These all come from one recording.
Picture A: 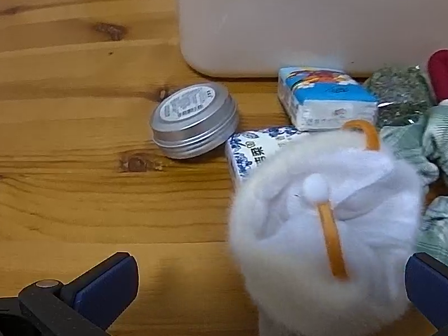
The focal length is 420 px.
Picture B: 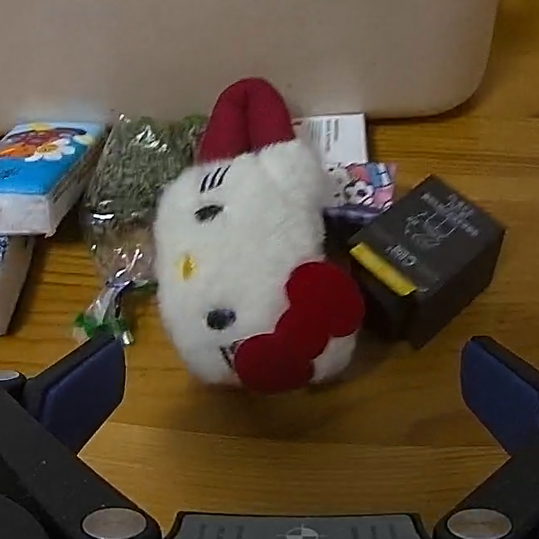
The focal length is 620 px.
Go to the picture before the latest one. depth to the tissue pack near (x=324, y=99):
22.9 centimetres.
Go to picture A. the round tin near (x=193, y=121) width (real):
5.3 centimetres.
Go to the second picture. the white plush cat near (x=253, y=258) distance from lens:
16.2 centimetres.
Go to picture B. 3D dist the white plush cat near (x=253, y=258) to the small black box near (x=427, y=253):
5.3 centimetres.
